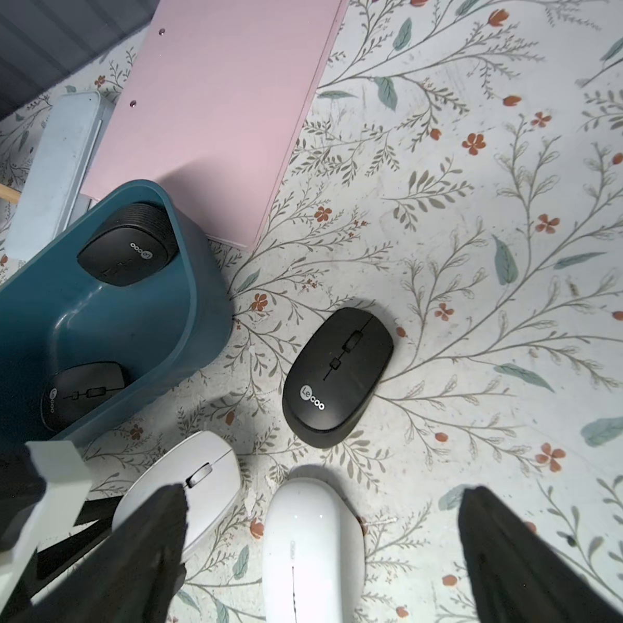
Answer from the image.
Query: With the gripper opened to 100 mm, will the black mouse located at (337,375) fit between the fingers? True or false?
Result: True.
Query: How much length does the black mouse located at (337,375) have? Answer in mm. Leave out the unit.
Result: 97
